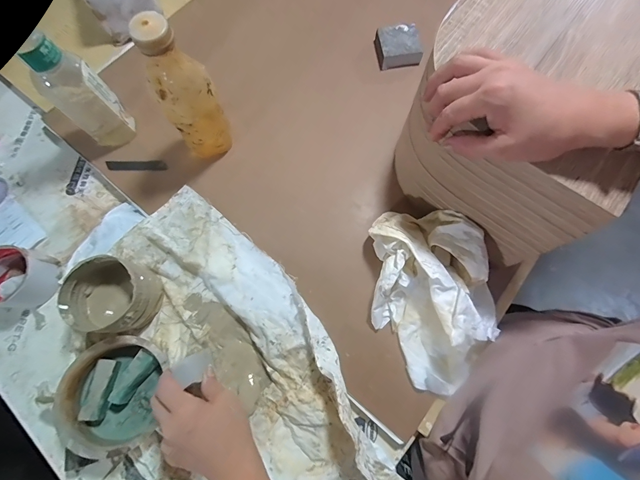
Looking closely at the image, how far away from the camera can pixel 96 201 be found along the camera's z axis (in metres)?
0.506

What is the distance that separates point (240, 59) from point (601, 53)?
49.2 cm

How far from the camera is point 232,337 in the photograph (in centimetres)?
43.9

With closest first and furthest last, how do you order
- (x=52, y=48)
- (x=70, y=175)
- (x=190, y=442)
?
(x=190, y=442) → (x=52, y=48) → (x=70, y=175)

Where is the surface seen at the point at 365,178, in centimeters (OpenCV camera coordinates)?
(7.2, -9.8, 49.7)

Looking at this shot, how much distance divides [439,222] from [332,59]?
0.345 metres

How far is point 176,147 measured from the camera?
0.505 metres

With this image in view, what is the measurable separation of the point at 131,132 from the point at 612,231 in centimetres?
185.3

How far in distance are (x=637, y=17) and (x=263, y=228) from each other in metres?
0.491

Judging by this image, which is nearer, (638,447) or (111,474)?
(638,447)

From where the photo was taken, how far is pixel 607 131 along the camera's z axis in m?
0.241

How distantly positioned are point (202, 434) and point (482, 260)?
0.356 m

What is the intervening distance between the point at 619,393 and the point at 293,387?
0.314 meters

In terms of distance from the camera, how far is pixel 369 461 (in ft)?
1.205

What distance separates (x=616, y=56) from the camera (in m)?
0.309

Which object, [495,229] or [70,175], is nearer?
[495,229]

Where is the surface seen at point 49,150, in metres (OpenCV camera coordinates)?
(-0.457, -0.153, 0.536)

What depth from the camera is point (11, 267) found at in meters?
0.467

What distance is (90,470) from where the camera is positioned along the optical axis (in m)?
0.397

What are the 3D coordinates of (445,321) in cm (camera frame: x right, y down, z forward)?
(14.4, 9.3, 36.4)

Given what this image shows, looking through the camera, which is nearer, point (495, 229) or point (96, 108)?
point (495, 229)

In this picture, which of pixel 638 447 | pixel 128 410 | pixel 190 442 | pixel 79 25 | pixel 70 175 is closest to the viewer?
pixel 638 447

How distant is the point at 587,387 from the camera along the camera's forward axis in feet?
0.757
